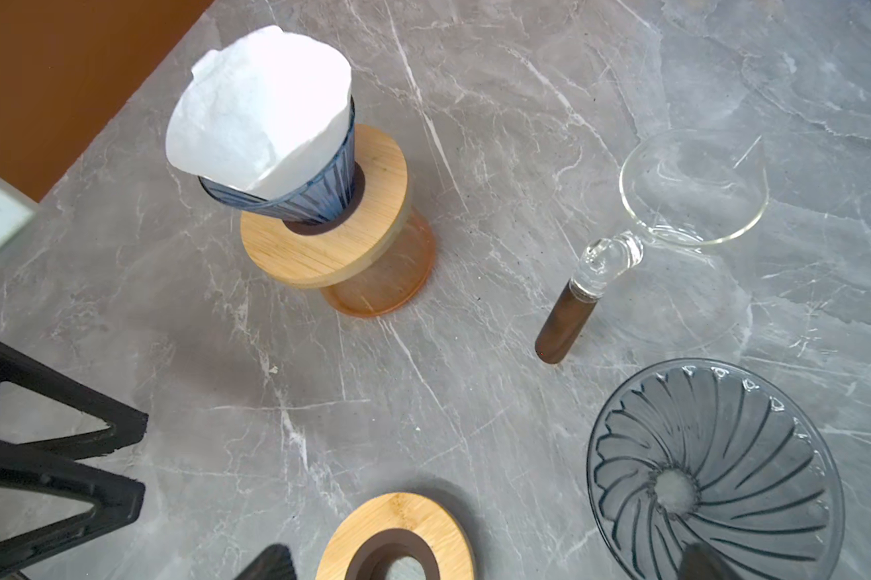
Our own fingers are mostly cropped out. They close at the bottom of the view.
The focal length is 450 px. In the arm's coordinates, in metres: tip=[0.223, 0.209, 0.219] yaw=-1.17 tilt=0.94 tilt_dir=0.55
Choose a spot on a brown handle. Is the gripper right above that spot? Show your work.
Brown handle: pixel (572, 306)
Where the gripper would land: (554, 551)
Gap right in the image ≈ 0.023 m
Gap up in the image ≈ 0.118 m
Image right, in the arm's axes = (cos(yaw), sin(yaw)) = (cos(-1.17), sin(-1.17)) = (0.390, -0.921)
Image up, in the arm's axes = (-sin(yaw), cos(yaw)) = (0.921, 0.390)
Move = gap right · image right + gap up · image up = 0.023 · (0.390, -0.921) + 0.118 · (0.921, 0.390) = (0.118, 0.025) m
Target = tip + move = (0.223, 0.209) + (0.118, 0.025) = (0.341, 0.234) m
Length of the move = √(0.118² + 0.025²) = 0.121 m
Lined up (within 0.02 m)? 0.121 ≥ 0.02, so no
